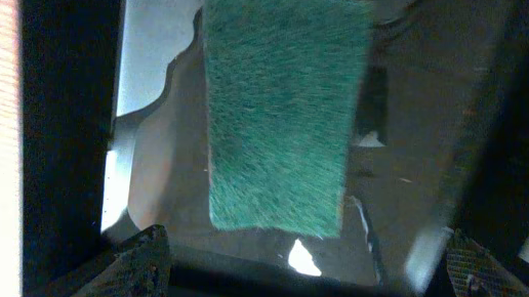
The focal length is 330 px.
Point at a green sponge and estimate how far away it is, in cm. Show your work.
Position in the image: (288, 39)
Edges: (209, 107), (353, 117)
Apparent size = √((353 - 209)² + (117 - 107)²) = 144 px
Physical size ≈ 5.1 cm
Depth = focal length × physical size / apparent size = 330 × 5.1 / 144 = 11.7 cm
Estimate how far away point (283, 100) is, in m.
0.118
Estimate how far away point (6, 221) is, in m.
0.169
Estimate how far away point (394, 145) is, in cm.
15.5
